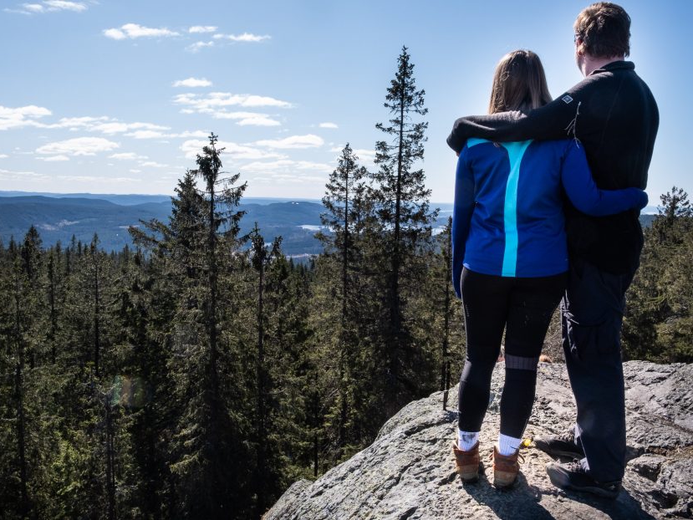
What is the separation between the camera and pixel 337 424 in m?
17.5

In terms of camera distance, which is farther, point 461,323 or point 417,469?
point 461,323

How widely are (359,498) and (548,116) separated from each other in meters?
3.12

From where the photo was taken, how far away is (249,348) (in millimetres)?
17631

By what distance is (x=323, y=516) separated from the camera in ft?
13.0

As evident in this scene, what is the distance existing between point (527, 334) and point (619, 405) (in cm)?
70

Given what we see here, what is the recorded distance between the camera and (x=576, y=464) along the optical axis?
2878mm

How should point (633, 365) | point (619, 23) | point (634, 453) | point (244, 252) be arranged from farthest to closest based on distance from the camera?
point (244, 252) > point (633, 365) > point (634, 453) > point (619, 23)

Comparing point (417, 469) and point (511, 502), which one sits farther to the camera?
point (417, 469)

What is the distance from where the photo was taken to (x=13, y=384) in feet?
65.5

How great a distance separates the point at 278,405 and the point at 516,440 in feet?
53.1

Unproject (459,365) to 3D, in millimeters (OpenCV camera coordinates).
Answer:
(4864, 4562, 20006)

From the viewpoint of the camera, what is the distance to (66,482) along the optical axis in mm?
22115

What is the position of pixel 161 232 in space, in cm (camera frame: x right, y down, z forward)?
(-843, -124, 2120)

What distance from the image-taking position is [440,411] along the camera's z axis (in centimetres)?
449

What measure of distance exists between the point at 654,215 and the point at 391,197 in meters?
41.7

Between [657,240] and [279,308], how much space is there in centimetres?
3830

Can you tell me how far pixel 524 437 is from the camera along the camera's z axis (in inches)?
136

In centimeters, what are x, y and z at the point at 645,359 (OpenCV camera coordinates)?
(1586, 525, 2458)

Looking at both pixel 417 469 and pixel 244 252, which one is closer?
pixel 417 469

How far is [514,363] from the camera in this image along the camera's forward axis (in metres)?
2.67

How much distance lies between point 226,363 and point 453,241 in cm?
1437

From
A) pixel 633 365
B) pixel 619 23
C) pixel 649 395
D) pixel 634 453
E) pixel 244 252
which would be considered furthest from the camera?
pixel 244 252
